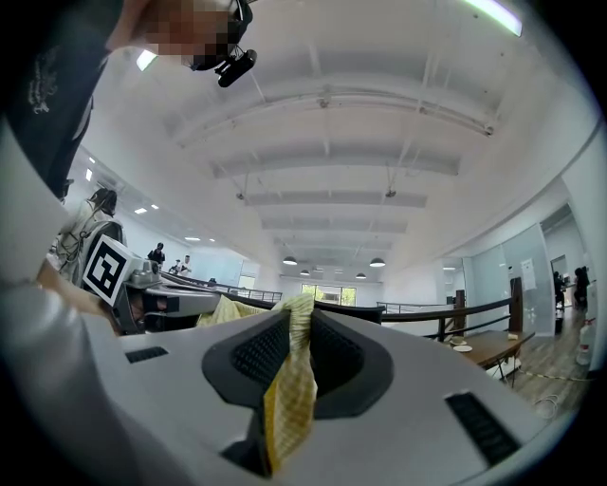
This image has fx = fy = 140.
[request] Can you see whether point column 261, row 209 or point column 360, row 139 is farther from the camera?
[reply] Point column 261, row 209
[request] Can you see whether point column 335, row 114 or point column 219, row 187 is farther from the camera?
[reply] Point column 219, row 187
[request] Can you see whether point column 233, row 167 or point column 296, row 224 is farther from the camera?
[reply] Point column 296, row 224
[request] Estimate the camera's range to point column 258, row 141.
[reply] 2.50 m
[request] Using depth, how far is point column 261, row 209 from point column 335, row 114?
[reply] 3.76 m
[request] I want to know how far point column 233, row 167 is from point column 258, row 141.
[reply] 1.09 m
